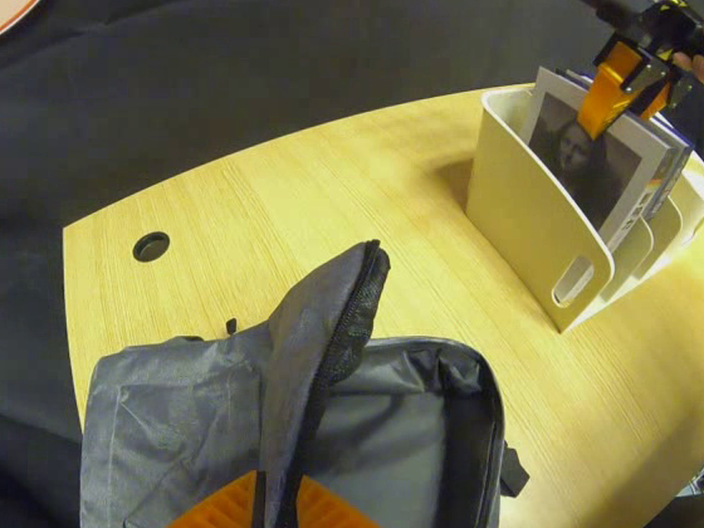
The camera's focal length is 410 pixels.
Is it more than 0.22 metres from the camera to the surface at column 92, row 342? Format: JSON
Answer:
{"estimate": true}
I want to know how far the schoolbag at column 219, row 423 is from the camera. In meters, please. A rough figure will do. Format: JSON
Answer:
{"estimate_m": 0.32}
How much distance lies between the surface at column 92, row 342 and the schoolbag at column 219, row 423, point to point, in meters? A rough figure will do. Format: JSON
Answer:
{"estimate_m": 0.24}
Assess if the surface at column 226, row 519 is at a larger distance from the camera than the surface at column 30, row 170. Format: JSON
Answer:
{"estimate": false}
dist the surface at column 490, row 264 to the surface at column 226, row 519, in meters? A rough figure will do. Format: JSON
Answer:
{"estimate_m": 0.46}
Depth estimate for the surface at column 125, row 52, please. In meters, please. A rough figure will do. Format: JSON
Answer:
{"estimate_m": 0.38}
